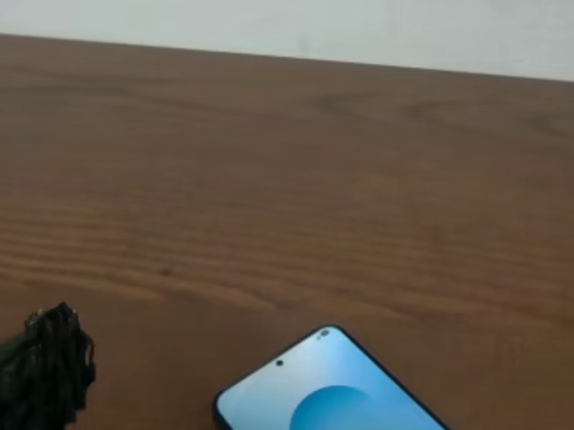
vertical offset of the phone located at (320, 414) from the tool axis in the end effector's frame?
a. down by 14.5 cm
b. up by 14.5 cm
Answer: a. down by 14.5 cm
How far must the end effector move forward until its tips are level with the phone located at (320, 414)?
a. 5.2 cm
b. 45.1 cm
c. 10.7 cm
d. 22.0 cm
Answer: c. 10.7 cm
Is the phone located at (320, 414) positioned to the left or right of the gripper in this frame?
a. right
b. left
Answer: b. left
